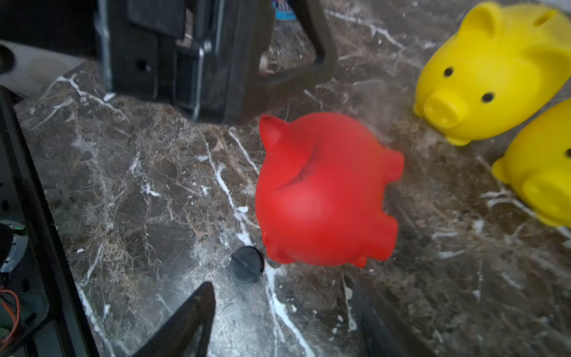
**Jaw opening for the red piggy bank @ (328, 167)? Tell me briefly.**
Side to side, the width of the red piggy bank @ (328, 167) is about 85 mm.

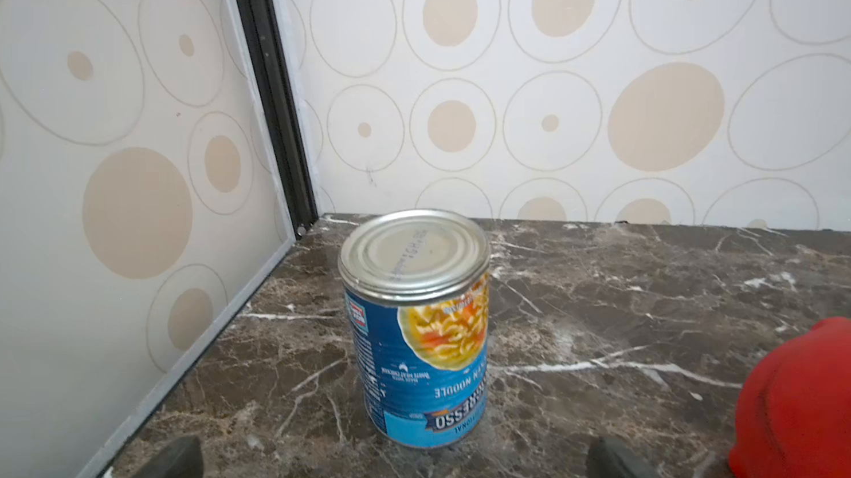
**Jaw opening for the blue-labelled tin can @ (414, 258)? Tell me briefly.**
Side to side, the width of the blue-labelled tin can @ (414, 258) is about 74 mm.

